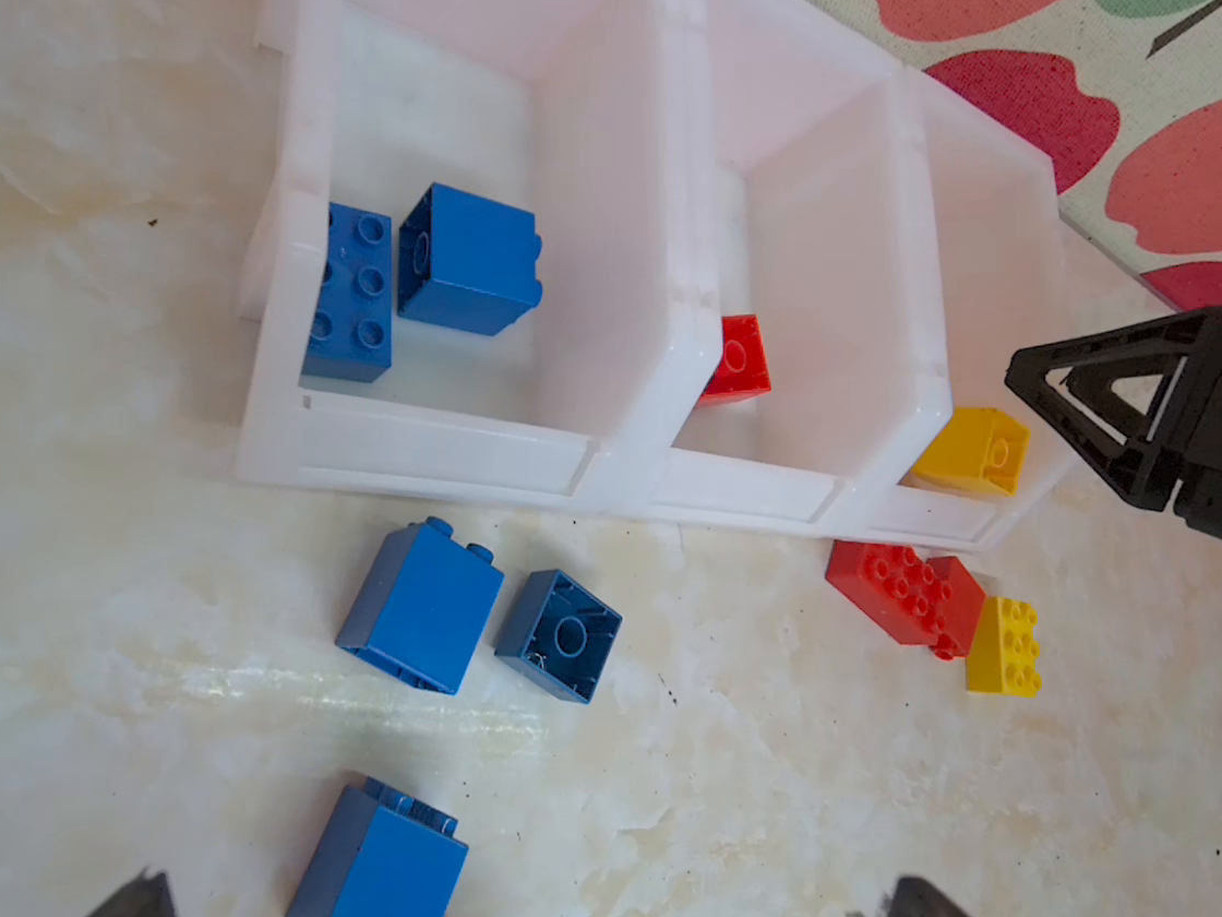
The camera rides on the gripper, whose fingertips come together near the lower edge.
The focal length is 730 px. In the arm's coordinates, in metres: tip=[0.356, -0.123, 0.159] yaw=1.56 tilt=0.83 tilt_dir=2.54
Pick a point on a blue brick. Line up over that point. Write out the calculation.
Blue brick: pixel (466, 241)
Spot straight below the gripper: (278, 765)
Error right in the picture ≈ 0.041 m
Error up in the picture ≈ 0.151 m
Picture right, in the arm's axes = (cos(yaw), sin(yaw)) = (cos(1.56), sin(1.56)) = (0.011, 1.000)
Picture up, in the arm's axes = (-sin(yaw), cos(yaw)) = (-1.000, 0.011)
Move = error right * picture right + error up * picture up = 0.041 * (0.011, 1.000) + 0.151 * (-1.000, 0.011) = (-0.151, 0.043) m
Target = tip + move = (0.356, -0.123) + (-0.151, 0.043) = (0.205, -0.080) m
Length of the move = sqrt((-0.151)^2 + 0.043^2) = 0.157 m
Lined up before moving (within 0.02 m)? 0.157 >= 0.02, so no
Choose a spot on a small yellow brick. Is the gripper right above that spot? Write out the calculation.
Small yellow brick: pixel (1004, 646)
Spot straight below the gripper: (278, 765)
Error right in the picture ≈ 0.357 m
Error up in the picture ≈ 0.031 m
Picture right, in the arm's axes = (cos(yaw), sin(yaw)) = (cos(1.56), sin(1.56)) = (0.011, 1.000)
Picture up, in the arm's axes = (-sin(yaw), cos(yaw)) = (-1.000, 0.011)
Move = error right * picture right + error up * picture up = 0.357 * (0.011, 1.000) + 0.031 * (-1.000, 0.011) = (-0.027, 0.357) m
Target = tip + move = (0.356, -0.123) + (-0.027, 0.357) = (0.329, 0.234) m
Length of the move = sqrt((-0.027)^2 + 0.357^2) = 0.358 m
Lined up (within 0.02 m)? 0.358 >= 0.02, so no
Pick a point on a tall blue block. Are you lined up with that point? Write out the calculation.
Tall blue block: pixel (349, 328)
Spot straight below the gripper: (278, 765)
Error right in the picture ≈ 0.009 m
Error up in the picture ≈ 0.122 m
Picture right, in the arm's axes = (cos(yaw), sin(yaw)) = (cos(1.56), sin(1.56)) = (0.011, 1.000)
Picture up, in the arm's axes = (-sin(yaw), cos(yaw)) = (-1.000, 0.011)
Move = error right * picture right + error up * picture up = 0.009 * (0.011, 1.000) + 0.122 * (-1.000, 0.011) = (-0.122, 0.010) m
Target = tip + move = (0.356, -0.123) + (-0.122, 0.010) = (0.234, -0.113) m
Length of the move = sqrt((-0.122)^2 + 0.010^2) = 0.122 m
Lined up (within 0.02 m)? 0.122 >= 0.02, so no
